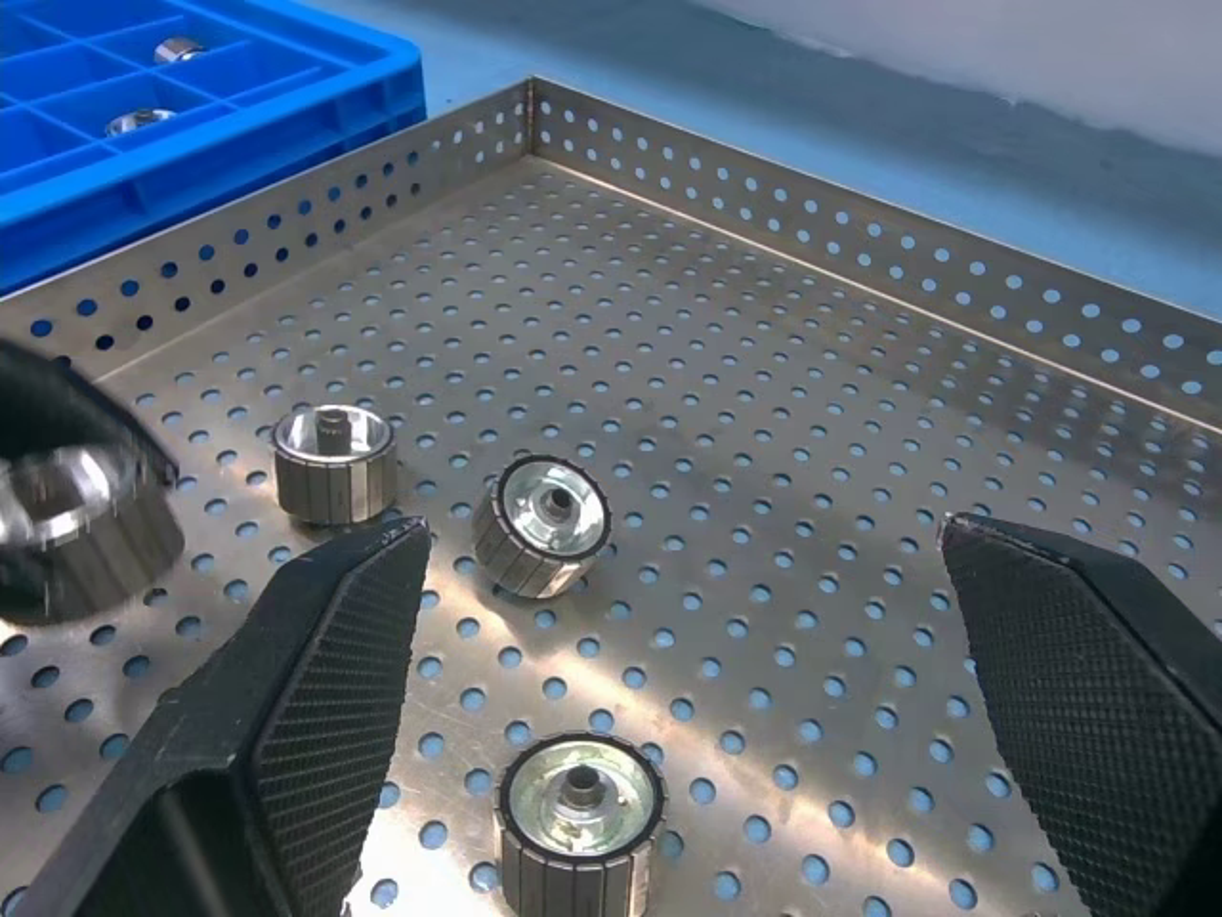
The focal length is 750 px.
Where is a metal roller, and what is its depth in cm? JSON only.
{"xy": [545, 516], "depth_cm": 22.6}
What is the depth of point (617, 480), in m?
0.28
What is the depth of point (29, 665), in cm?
20.7
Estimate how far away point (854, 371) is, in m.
0.34
